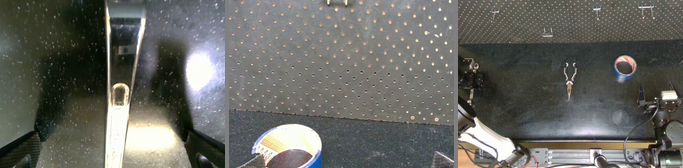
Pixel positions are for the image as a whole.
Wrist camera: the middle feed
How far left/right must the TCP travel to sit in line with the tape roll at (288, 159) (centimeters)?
Best guess: 9.7 centimeters to the left.

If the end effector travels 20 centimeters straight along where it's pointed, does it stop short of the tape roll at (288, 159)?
no

